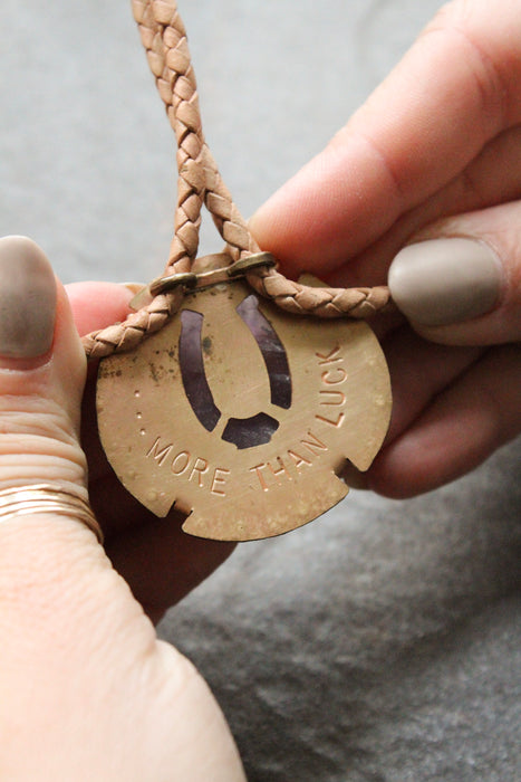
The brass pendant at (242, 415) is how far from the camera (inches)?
5.8 in
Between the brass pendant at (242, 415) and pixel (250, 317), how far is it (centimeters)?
1.3 cm
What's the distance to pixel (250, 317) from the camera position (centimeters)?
15.0 cm
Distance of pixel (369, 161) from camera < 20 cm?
yes
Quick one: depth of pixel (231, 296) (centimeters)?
15.0 cm
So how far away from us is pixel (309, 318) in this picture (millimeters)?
151 mm
